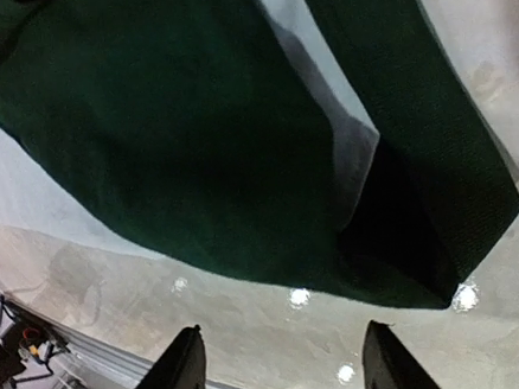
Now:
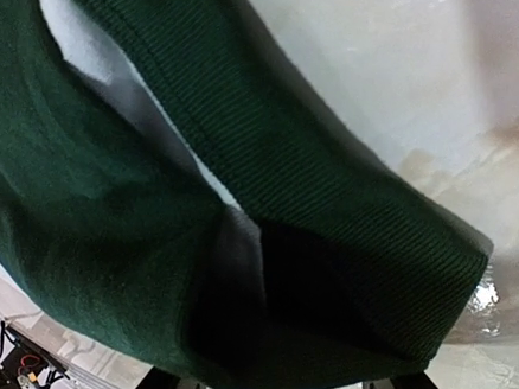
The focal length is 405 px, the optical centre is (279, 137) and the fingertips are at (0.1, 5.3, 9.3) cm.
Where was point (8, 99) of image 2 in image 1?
[154, 10]
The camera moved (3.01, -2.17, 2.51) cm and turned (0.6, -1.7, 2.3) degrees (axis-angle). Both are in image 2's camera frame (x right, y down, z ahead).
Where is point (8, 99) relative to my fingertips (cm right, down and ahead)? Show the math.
Match in image 1: (154, 10)
Lens distortion: too large to triangulate
Depth ~ 8.4 cm
Right of the camera ~ -6.7 cm
Down from the camera ~ -1.0 cm
Offset = (right, down, depth) - fingertips = (-6.7, -1.0, 8.4) - (0.1, 5.3, 9.3) = (-6.8, -6.3, -0.9) cm
Between the fingers? no
